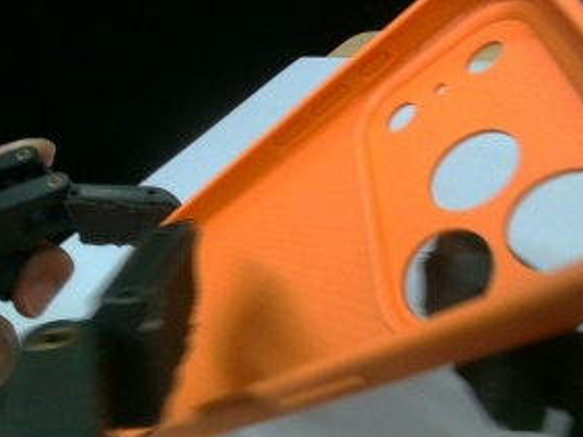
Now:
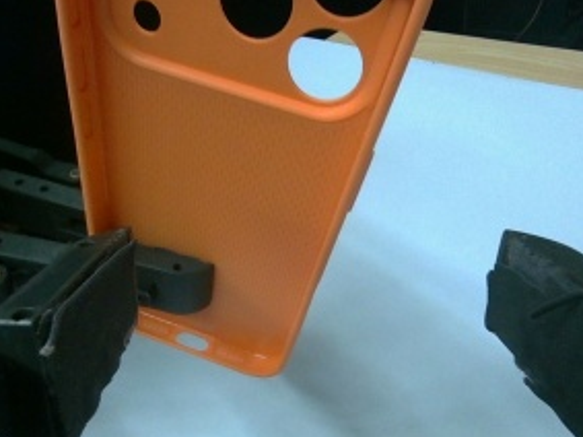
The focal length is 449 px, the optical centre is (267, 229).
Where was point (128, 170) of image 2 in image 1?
moved
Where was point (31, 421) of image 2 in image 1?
on the gripper
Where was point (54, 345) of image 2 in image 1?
on the gripper
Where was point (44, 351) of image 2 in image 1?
on the gripper
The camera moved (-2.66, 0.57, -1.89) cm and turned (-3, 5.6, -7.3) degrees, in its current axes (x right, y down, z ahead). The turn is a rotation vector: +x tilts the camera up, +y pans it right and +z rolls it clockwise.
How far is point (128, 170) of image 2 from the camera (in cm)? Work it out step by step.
In image 1: it moved, so can't triangulate
Depth by eye: about 13.4 cm
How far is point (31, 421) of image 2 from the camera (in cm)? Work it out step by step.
In image 1: it moves with the camera, so can't triangulate
Depth by eye: about 6.3 cm
